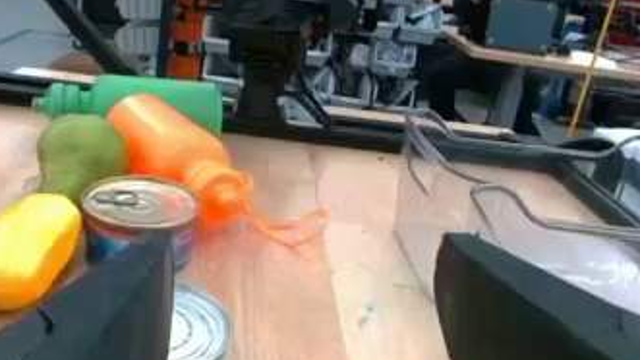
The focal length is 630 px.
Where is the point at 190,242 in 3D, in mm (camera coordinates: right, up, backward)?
(-94, -45, -448)

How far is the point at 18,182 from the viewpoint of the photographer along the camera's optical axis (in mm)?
530

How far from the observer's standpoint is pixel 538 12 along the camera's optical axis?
238.5 centimetres

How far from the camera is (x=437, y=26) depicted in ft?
8.031

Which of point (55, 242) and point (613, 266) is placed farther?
point (613, 266)

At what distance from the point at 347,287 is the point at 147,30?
2.602 m

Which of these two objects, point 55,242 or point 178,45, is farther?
point 178,45

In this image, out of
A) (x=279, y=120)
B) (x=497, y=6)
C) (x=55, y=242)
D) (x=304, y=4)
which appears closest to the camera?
(x=55, y=242)

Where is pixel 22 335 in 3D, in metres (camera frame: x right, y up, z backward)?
(-0.032, -0.017, -0.066)

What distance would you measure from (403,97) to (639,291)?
218.4 cm

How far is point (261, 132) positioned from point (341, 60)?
1810 mm

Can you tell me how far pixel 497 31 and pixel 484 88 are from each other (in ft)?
1.539

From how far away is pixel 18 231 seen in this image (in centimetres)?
37.3

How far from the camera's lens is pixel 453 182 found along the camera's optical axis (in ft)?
1.404

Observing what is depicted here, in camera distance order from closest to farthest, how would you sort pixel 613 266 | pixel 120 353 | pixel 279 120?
pixel 120 353 < pixel 613 266 < pixel 279 120

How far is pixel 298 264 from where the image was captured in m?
0.486

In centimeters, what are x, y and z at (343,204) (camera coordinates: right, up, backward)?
(2.0, -2.2, -61.0)

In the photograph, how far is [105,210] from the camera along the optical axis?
419 mm

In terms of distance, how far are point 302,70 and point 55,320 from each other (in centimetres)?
70.4

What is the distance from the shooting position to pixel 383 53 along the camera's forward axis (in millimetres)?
2495

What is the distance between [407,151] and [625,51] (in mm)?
2534

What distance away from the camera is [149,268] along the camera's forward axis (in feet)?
0.284
